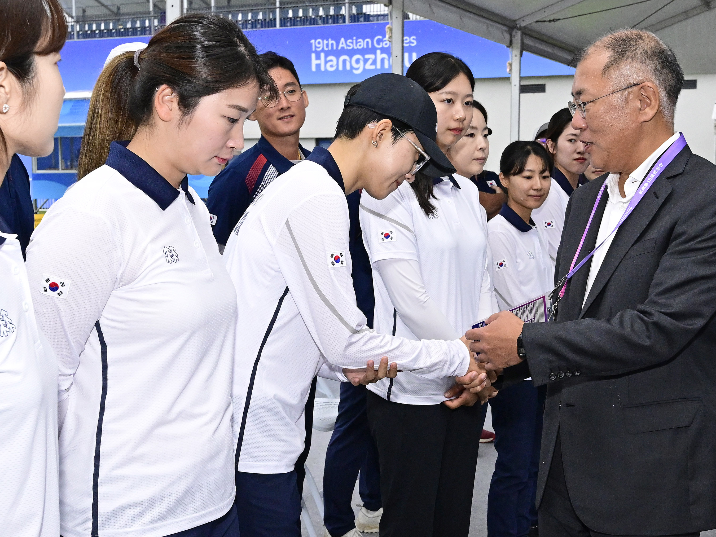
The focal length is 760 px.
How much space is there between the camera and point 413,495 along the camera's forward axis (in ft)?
6.72

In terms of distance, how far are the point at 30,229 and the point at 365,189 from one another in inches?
31.8

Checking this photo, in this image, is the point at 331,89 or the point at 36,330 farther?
the point at 331,89

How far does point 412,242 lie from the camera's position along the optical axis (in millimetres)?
2128

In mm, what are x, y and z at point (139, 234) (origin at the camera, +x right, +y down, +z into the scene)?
(-358, -56, 1260)

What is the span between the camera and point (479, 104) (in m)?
3.53

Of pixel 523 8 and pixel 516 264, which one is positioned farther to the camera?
pixel 523 8

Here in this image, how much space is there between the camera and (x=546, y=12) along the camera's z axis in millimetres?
6118

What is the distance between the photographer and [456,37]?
490 inches

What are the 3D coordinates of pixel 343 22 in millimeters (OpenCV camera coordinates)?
(-210, -3516, 11032)

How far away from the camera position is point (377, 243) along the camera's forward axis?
6.97 ft

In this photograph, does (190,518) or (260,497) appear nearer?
(190,518)

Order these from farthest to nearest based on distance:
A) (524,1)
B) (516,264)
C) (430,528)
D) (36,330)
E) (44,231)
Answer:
(524,1) > (516,264) > (430,528) > (44,231) > (36,330)

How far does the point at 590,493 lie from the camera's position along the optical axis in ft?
5.28

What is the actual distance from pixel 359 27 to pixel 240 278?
10054 mm

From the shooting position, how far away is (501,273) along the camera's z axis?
2981mm

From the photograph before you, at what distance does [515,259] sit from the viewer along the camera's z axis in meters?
2.98

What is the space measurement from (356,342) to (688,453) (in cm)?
72

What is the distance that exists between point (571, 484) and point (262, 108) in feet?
5.59

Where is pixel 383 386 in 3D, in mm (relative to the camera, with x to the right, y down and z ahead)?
(69, 319, 2065)

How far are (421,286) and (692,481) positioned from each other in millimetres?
850

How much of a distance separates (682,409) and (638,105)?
0.65 meters

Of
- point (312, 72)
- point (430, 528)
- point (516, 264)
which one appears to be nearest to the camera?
point (430, 528)
